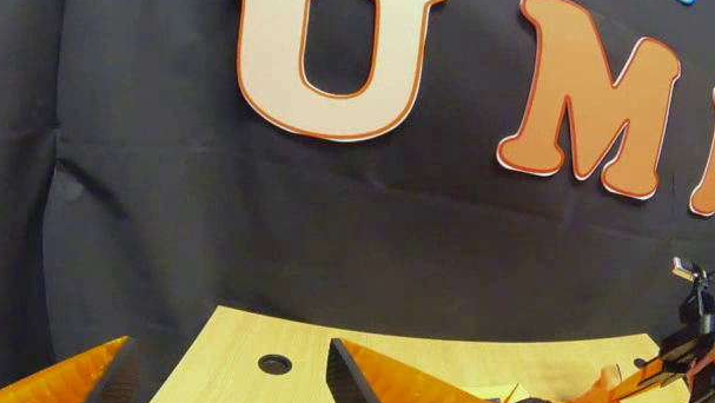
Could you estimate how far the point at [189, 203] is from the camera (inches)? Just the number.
22.8
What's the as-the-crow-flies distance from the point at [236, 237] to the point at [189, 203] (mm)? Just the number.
112
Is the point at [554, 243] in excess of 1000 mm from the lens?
No
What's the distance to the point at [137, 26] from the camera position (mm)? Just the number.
453
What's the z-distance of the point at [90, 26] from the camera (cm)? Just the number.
41.4
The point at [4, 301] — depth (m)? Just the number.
0.383
